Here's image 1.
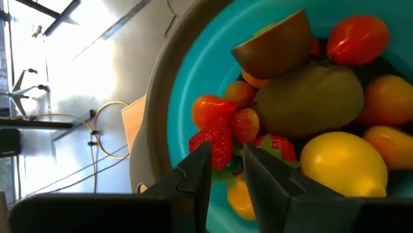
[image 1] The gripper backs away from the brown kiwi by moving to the left.
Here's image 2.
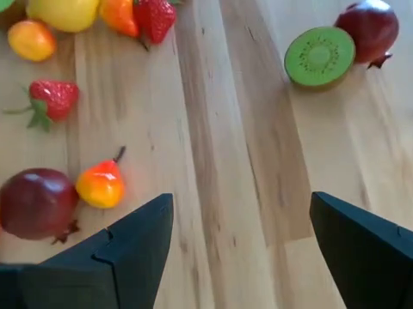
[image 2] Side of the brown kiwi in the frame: left.
